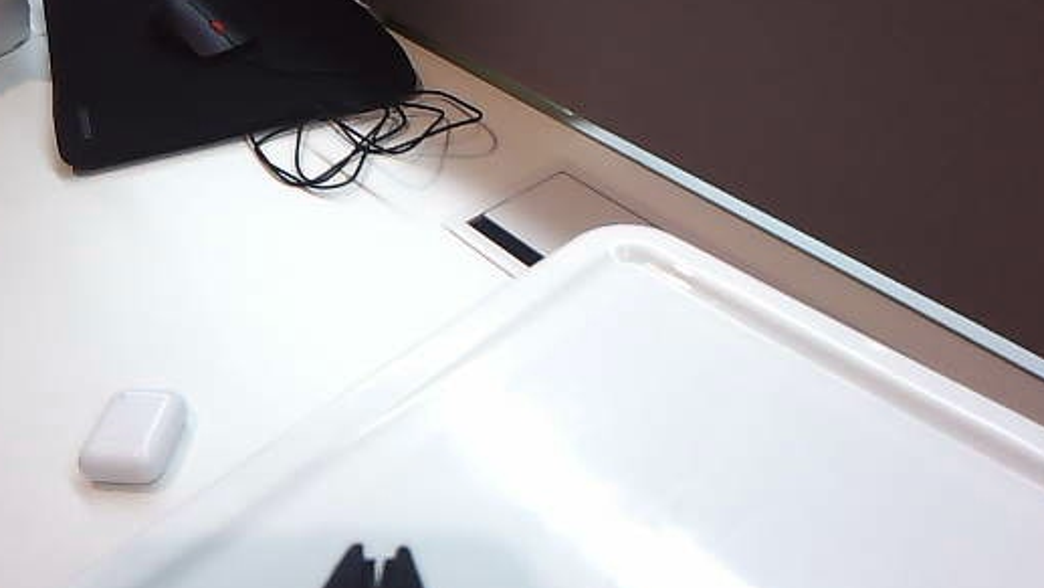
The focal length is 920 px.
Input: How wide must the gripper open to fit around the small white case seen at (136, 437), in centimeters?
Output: 4.3
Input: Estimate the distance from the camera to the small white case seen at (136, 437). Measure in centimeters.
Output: 47.5
